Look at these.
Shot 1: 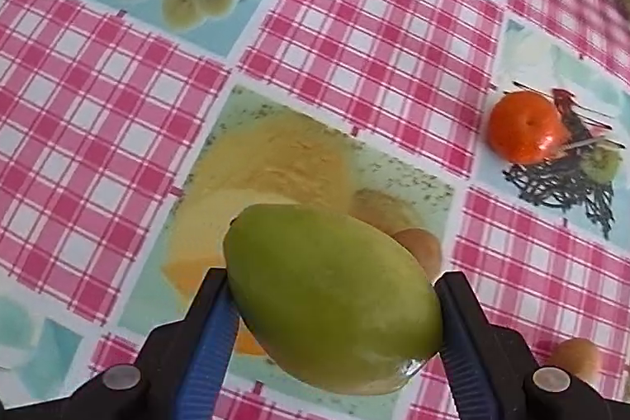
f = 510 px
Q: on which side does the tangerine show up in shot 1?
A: Right.
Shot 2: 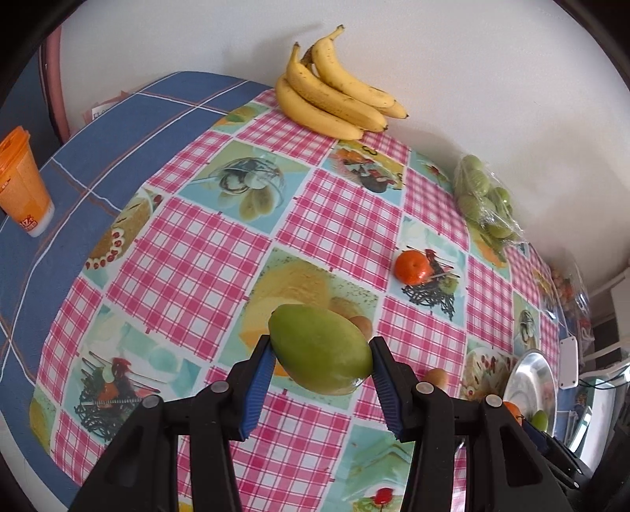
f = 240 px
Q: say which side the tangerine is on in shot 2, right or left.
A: Right.
